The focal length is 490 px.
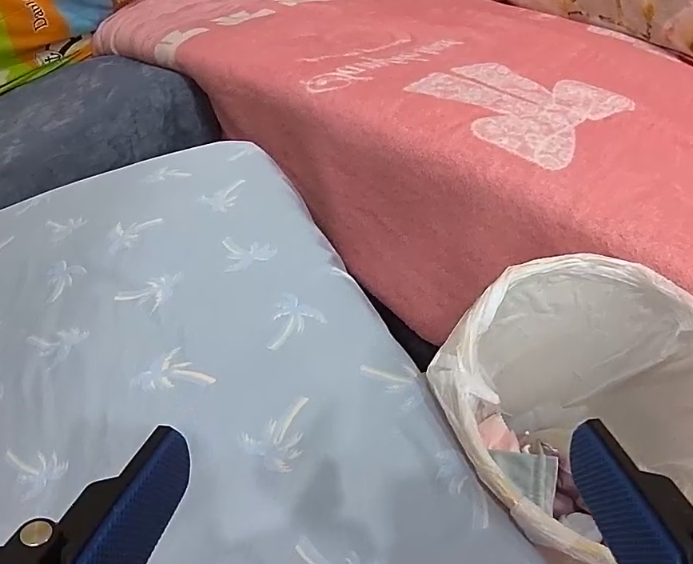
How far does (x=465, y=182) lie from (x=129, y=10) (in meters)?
0.907

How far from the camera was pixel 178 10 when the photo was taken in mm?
877

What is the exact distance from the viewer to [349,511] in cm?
24.4

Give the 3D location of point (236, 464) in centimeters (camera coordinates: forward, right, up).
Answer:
(26.6, -6.5, -10.5)

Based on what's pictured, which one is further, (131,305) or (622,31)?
(622,31)

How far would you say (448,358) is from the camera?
0.298 metres

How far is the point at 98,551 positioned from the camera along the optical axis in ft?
0.228

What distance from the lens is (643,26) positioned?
752 mm

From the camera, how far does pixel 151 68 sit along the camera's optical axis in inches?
31.21

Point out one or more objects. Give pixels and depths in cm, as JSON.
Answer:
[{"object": "bin", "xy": [610, 310], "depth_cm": 37.6}, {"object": "light blue cloth", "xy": [50, 366], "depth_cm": 31.4}]

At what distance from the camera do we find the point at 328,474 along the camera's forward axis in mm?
261

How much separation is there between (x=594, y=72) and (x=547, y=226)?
0.392 meters

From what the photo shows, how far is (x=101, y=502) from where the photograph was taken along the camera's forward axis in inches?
3.16

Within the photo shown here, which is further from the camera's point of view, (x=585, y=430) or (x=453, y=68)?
(x=453, y=68)

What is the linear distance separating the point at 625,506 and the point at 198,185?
0.470 m

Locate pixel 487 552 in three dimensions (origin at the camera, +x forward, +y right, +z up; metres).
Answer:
(0.222, 0.072, -0.142)

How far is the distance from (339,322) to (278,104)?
35.7 centimetres
